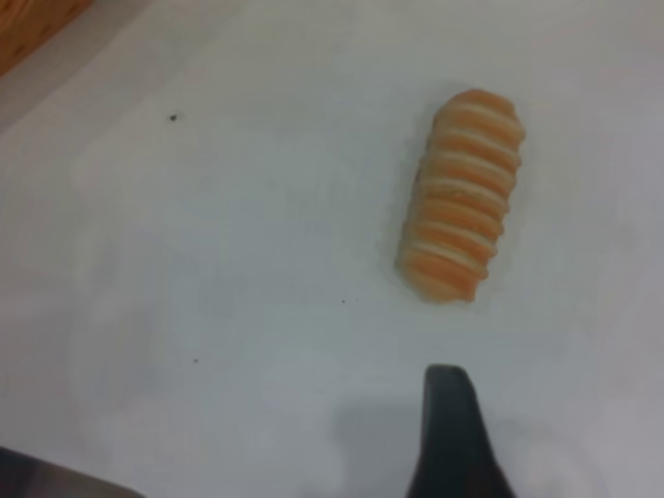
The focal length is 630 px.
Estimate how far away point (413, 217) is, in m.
0.409
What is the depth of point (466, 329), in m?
0.420
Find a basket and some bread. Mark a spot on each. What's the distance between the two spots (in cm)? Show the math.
Basket: pixel (31, 27), depth ~ 41.8 cm
Bread: pixel (462, 197), depth ~ 39.7 cm
Gap in the image plane ~ 30.1 cm
Depth gap = 41.8 - 39.7 = 2.1 cm
Distance = sqrt(gap in the image plane**2 + depth gap**2) = sqrt(30.1**2 + 2.1**2) = 30.2 cm
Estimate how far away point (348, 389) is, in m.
0.409
